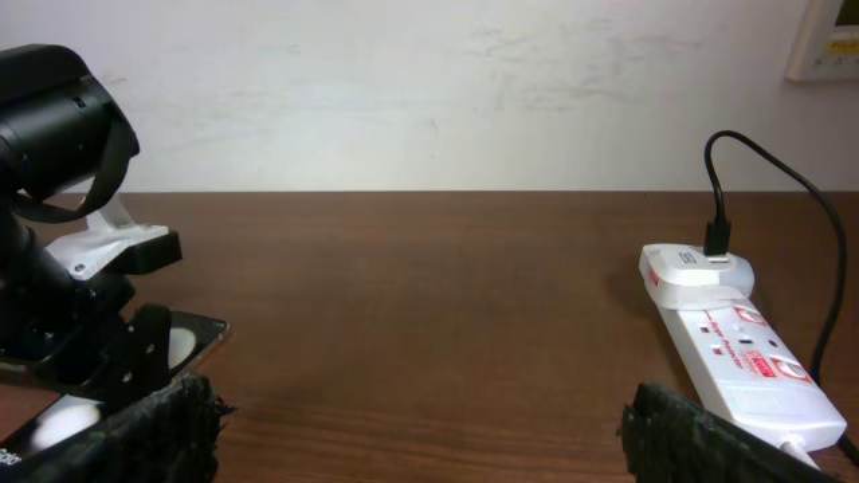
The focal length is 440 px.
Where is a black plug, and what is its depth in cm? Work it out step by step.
Pixel: (717, 236)
Edges: (714, 255), (720, 220)
Size in pixels = √((720 − 714)² + (255 − 220)²) = 36 px
Physical size ≈ 2.8 cm
Depth = focal length × physical size / size in pixels = 440 × 2.8 / 36 = 34.2 cm
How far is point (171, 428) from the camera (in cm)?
7.9
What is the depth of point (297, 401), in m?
0.313
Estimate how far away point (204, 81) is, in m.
0.604
